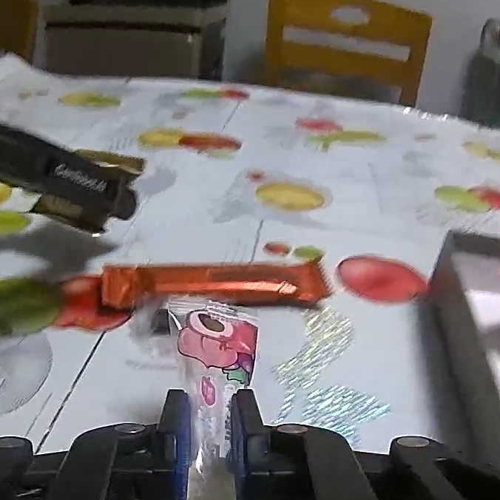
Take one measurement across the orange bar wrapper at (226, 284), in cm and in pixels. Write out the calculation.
True size ≈ 12.2 cm
Endpoints: (101, 288), (326, 282)
Size in the image = √((326 − 101)² + (288 − 282)²) = 225 px
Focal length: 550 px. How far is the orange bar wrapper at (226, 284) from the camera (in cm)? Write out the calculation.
Depth = focal length × true size / size in the image = 550 × 12.2 / 225 = 29.8 cm
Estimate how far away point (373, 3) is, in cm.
126.3
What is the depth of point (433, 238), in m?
0.38
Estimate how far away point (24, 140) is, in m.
0.20
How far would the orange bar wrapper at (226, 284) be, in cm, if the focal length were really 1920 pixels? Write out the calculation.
Depth = focal length × true size / size in the image = 1920 × 12.2 / 225 = 104.1 cm
